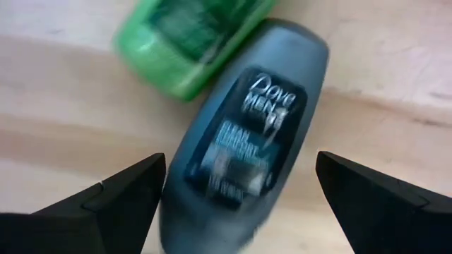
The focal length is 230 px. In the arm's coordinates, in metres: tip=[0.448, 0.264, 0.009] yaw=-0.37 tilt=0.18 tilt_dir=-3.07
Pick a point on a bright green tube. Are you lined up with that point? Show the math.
Bright green tube: at (188, 35)
Spot straight below the gripper: (247, 165)
Offset right in the image: about -0.020 m
Offset up in the image: about 0.059 m
Image right, in the arm's axes = (cos(yaw), sin(yaw)) = (cos(-0.37), sin(-0.37)) = (0.932, -0.362)
Image up, in the arm's axes = (-sin(yaw), cos(yaw)) = (0.362, 0.932)
Move = offset right * image right + offset up * image up = -0.020 * (0.932, -0.362) + 0.059 * (0.362, 0.932) = (0.003, 0.062) m
New position = tip + move = (0.448, 0.264) + (0.003, 0.062) = (0.451, 0.326) m
Distance to move = sqrt(0.003^2 + 0.062^2) = 0.062 m
Lined up (within 0.02 m)? 0.062 >= 0.02, so no
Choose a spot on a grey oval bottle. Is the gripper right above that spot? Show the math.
Grey oval bottle: at (243, 141)
Spot straight below the gripper: (247, 165)
Offset right in the image: about 0.000 m
Offset up in the image: about 0.028 m
Image right, in the arm's axes = (cos(yaw), sin(yaw)) = (cos(-0.37), sin(-0.37)) = (0.932, -0.362)
Image up, in the arm's axes = (-sin(yaw), cos(yaw)) = (0.362, 0.932)
Move = offset right * image right + offset up * image up = 0.000 * (0.932, -0.362) + 0.028 * (0.362, 0.932) = (0.010, 0.026) m
New position = tip + move = (0.448, 0.264) + (0.010, 0.026) = (0.458, 0.290) m
Distance to move = sqrt(0.010^2 + 0.026^2) = 0.028 m
Lined up (within 0.02 m)? 0.028 >= 0.02, so no
